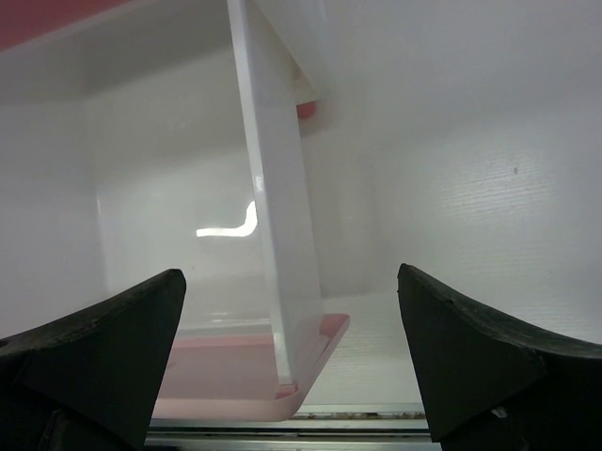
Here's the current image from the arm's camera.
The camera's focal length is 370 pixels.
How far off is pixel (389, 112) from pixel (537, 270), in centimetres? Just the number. 23.1
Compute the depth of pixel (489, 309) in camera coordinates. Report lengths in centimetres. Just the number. 9.4
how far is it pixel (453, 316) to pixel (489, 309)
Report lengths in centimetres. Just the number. 0.9
